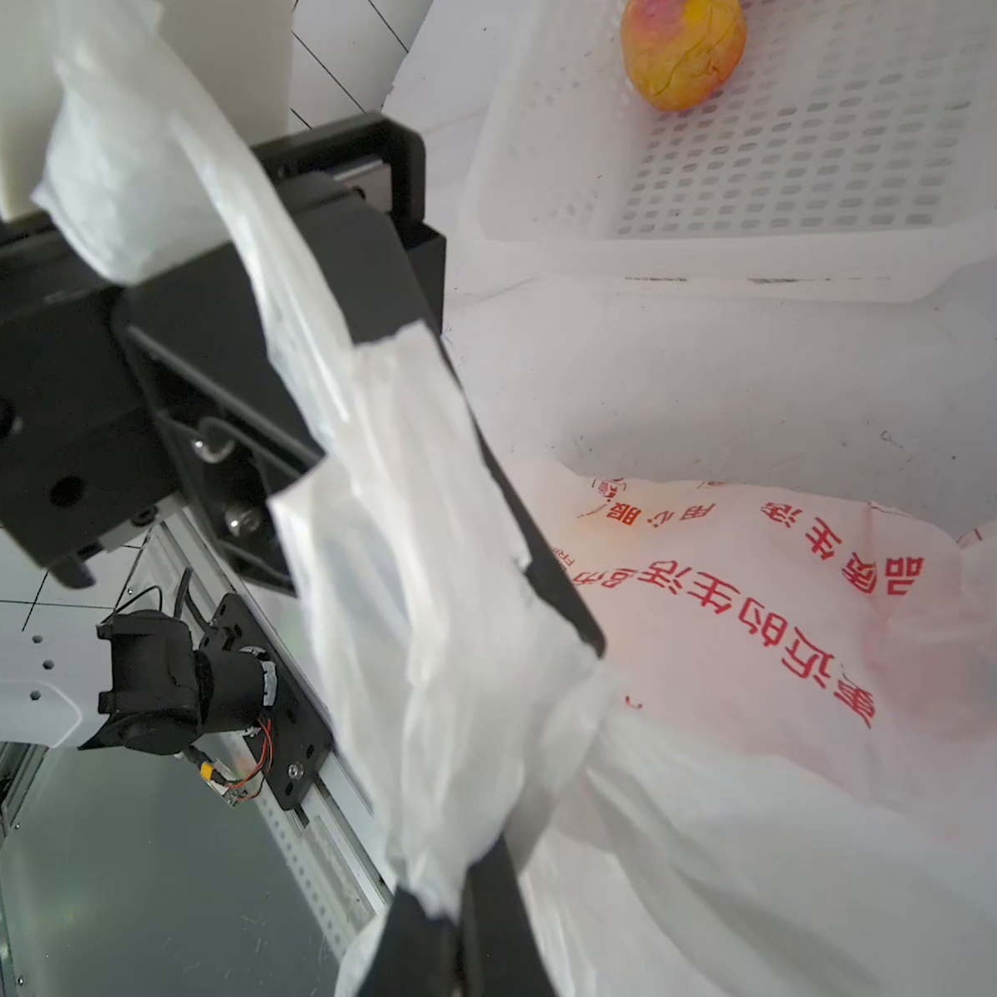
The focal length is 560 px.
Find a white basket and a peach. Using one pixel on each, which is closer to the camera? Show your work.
White basket: pixel (904, 133), depth ≈ 29.8 cm
Peach: pixel (682, 36), depth ≈ 32.9 cm
Depths: 29.8 < 32.9
Closer: white basket
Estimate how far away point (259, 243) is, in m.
0.070
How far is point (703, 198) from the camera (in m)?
0.359
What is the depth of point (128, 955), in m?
0.540
